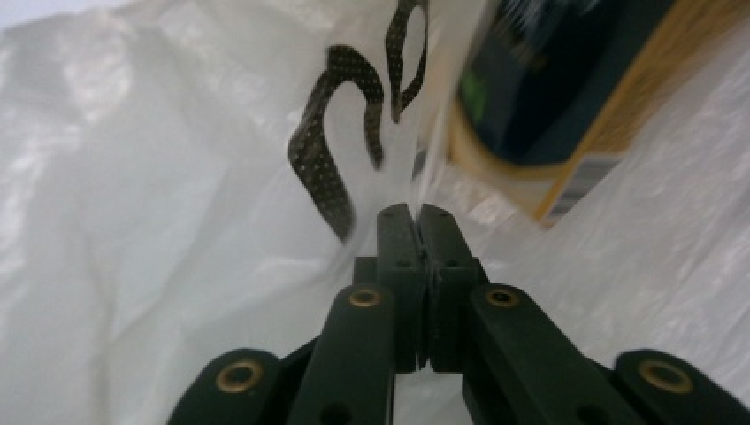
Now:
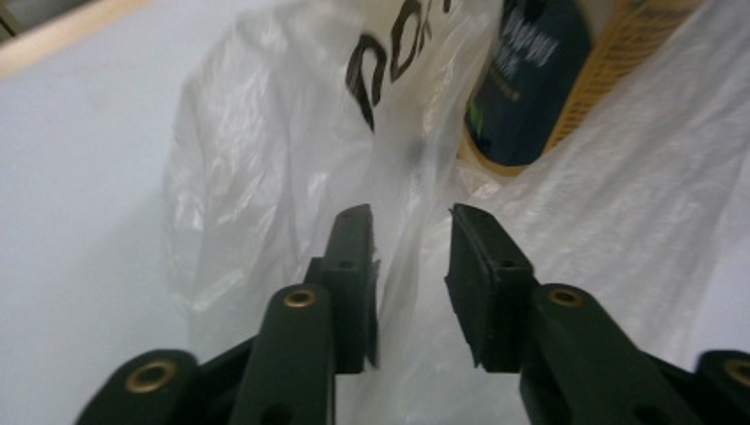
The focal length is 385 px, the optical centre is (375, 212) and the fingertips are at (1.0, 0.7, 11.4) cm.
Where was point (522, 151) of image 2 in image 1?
[544, 143]
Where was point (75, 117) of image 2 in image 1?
out of view
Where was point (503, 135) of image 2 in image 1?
[518, 119]
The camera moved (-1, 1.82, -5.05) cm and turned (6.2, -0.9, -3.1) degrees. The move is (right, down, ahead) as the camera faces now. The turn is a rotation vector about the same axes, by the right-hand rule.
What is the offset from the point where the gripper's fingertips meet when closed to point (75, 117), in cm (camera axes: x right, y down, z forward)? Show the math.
Match in image 1: out of view, so can't triangulate
Depth by eye ≈ 21.1 cm
Right of the camera ≈ -16.6 cm
Down from the camera ≈ -5.3 cm
Offset = (right, down, depth) - fingertips = (-16.6, -5.3, 21.1) - (1.0, 0.7, 11.4) = (-17.6, -6.0, 9.7) cm
Between the fingers? no
